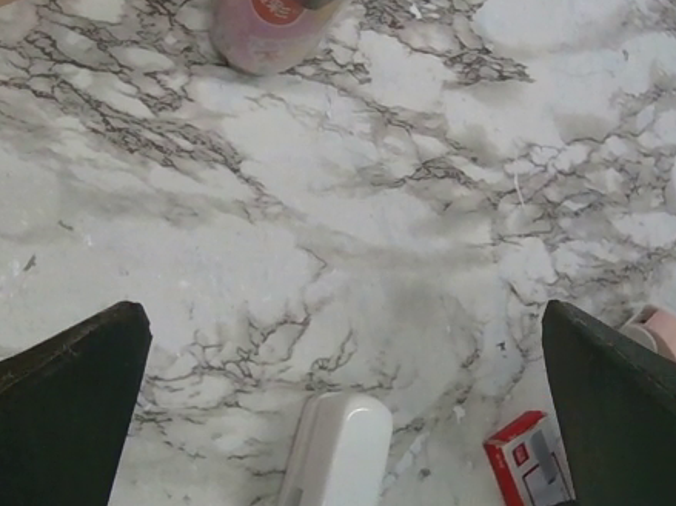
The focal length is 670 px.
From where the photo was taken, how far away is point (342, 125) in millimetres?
340

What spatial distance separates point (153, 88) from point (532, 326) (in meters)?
0.24

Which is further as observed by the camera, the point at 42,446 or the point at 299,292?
the point at 299,292

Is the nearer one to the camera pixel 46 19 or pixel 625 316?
pixel 46 19

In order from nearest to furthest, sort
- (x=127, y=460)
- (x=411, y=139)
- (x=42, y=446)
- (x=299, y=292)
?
(x=42, y=446) < (x=127, y=460) < (x=299, y=292) < (x=411, y=139)

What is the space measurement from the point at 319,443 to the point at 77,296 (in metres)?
0.12

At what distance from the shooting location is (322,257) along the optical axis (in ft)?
1.06

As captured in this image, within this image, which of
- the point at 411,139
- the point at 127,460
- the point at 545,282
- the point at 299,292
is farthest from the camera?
the point at 545,282

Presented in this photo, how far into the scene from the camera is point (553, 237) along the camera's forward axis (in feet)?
1.32

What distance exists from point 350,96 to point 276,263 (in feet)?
0.32

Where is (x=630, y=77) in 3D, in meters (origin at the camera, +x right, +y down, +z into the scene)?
(0.210, -0.126, 0.462)

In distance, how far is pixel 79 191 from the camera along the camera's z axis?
27.4 centimetres

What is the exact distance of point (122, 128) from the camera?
0.940ft

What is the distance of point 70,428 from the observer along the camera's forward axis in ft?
0.37

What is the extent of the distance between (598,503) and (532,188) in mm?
306

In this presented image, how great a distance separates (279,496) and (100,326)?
0.19 metres

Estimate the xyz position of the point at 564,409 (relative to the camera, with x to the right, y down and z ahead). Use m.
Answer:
(0.045, 0.031, 0.132)

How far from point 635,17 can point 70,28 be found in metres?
0.39

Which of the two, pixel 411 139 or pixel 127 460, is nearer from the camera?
pixel 127 460

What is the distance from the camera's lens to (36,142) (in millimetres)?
269

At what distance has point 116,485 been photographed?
0.876 feet

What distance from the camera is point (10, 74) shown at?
0.27 meters

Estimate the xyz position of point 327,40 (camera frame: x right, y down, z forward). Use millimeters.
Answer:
(-5, -110, 342)
